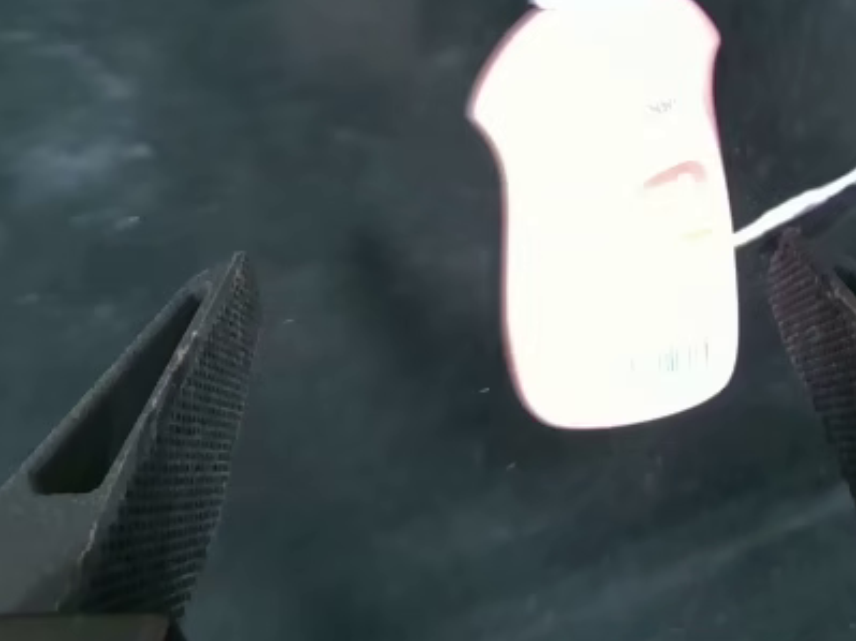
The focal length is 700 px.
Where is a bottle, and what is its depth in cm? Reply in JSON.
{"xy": [593, 103], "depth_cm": 13.3}
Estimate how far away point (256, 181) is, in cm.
15.7
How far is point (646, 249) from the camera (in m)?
0.145
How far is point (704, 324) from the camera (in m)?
0.154
